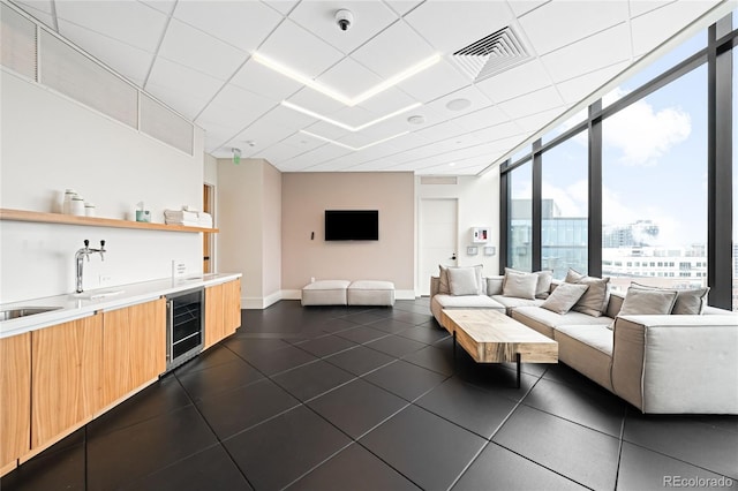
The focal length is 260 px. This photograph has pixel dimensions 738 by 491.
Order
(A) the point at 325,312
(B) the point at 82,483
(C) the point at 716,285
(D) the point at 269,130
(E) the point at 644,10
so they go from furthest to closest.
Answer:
(A) the point at 325,312, (D) the point at 269,130, (C) the point at 716,285, (E) the point at 644,10, (B) the point at 82,483

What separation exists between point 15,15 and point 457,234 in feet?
22.2

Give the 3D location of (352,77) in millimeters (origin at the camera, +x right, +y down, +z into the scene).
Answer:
(-170, -1708, 2629)

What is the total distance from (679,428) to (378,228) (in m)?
5.02

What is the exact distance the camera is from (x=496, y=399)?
209cm

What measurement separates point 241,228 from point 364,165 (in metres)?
2.83

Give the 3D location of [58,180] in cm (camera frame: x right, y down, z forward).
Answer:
(-251, -53, 208)

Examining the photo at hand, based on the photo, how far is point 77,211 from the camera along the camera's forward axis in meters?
2.04

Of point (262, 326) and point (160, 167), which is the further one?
point (262, 326)

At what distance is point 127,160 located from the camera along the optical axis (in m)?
2.64

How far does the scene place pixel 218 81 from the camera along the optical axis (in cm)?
267

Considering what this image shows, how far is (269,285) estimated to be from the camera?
17.6 feet

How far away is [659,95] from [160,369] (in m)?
5.82

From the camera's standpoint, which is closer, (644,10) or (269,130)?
(644,10)

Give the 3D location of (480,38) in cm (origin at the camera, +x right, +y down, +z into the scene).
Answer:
(93, -172, 215)

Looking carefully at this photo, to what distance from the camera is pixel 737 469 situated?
1392 millimetres

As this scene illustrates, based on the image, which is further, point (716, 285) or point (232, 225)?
point (232, 225)

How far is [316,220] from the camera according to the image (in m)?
6.11

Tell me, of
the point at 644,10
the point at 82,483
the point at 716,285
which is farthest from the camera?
the point at 716,285

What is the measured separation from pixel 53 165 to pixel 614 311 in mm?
5572

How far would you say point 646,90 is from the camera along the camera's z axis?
115 inches

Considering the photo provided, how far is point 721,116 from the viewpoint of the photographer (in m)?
2.30

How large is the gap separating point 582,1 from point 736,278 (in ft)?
8.66
